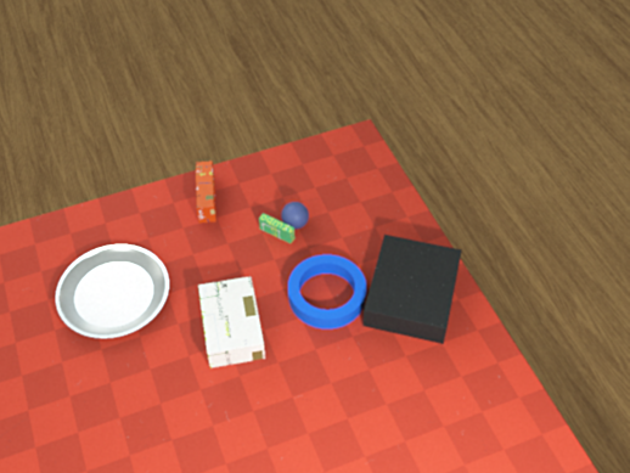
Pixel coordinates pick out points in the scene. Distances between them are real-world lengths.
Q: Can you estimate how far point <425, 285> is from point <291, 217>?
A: Approximately 9 inches.
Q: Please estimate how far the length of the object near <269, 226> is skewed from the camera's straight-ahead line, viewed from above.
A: Approximately 59°.
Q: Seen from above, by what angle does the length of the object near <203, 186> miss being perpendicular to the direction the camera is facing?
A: Approximately 84°.
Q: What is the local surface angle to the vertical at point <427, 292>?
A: Approximately 90°.
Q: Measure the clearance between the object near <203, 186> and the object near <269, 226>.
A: Approximately 3 inches.
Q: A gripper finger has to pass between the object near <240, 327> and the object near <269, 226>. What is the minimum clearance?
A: Approximately 4 inches.
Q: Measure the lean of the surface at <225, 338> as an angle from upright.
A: Approximately 90°.
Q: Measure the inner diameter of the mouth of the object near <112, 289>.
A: Approximately 6 inches.
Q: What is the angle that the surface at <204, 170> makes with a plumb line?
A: Approximately 90°.
